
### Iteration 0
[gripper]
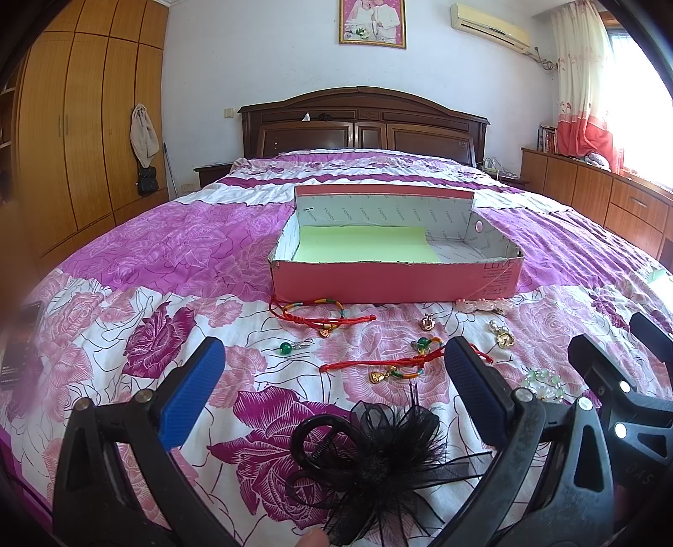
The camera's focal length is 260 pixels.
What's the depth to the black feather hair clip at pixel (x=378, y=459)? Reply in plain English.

I'd say 0.091 m.


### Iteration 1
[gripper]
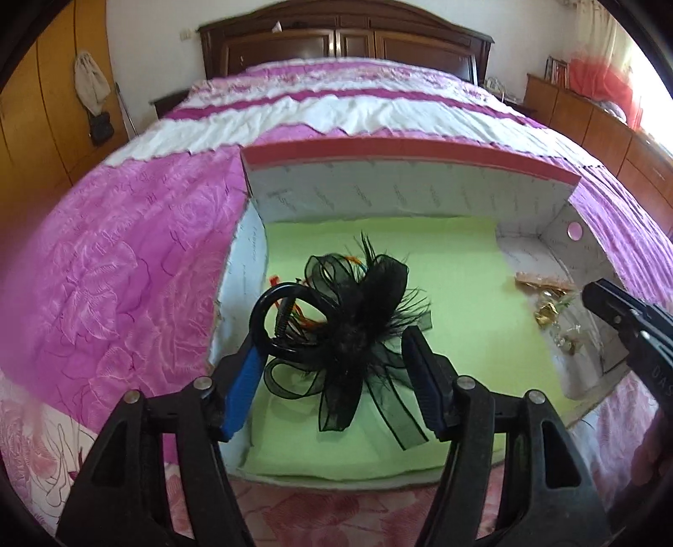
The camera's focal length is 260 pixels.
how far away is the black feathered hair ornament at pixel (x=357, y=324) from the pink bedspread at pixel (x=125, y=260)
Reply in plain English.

About 0.194 m, straight-line.

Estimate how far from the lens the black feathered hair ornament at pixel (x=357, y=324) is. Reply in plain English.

Its depth is about 0.113 m.

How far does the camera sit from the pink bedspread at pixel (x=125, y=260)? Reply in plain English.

I'd estimate 0.166 m.

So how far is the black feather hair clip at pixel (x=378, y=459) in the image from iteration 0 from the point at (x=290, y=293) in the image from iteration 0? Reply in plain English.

It's about 0.176 m.

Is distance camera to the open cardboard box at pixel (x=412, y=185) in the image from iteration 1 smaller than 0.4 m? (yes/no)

yes


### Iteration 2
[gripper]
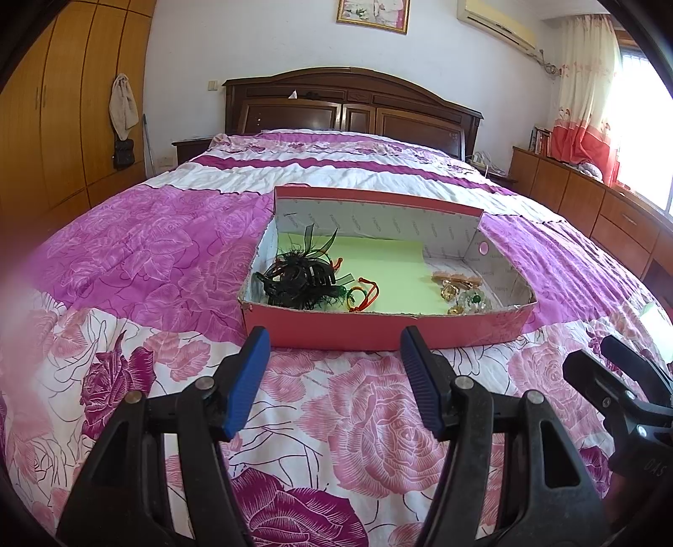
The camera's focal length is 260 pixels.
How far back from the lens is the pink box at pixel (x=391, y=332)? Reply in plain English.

The pink box at pixel (x=391, y=332) sits about 0.188 m away.

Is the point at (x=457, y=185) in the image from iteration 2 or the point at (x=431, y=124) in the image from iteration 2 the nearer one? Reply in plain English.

The point at (x=457, y=185) in the image from iteration 2 is closer to the camera.

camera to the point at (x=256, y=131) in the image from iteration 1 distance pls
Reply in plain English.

0.379 m, roughly.

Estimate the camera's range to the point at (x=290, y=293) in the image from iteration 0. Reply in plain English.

I'd say 0.245 m.

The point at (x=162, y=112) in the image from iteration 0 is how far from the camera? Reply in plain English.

About 1.688 m.

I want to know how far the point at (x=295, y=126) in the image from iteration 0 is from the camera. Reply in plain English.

Looks like 1.744 m.

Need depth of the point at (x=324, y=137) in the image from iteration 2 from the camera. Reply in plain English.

About 1.361 m from the camera.

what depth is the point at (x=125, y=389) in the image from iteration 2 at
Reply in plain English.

0.127 m or so.

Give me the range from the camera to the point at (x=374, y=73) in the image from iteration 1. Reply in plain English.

Roughly 0.891 m from the viewpoint.

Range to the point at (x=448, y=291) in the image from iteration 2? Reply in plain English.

0.271 m or so.

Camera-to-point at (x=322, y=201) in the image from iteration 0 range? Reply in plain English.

The camera is 0.359 m from the point at (x=322, y=201) in the image from iteration 0.

